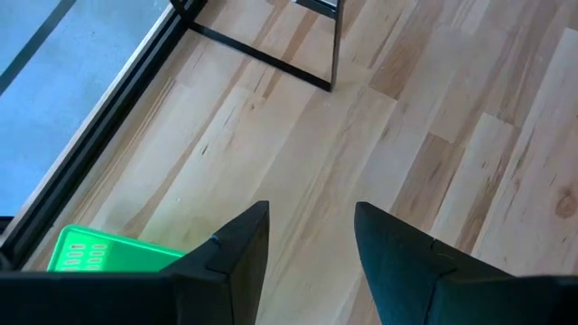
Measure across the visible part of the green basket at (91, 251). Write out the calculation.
True size ≈ 9.7 cm
Opposite edges: (55, 248), (165, 248)
Size in the image = 165 - 55 = 110 px
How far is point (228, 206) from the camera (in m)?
0.318
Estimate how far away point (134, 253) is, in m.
0.312
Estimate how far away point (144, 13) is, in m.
1.345
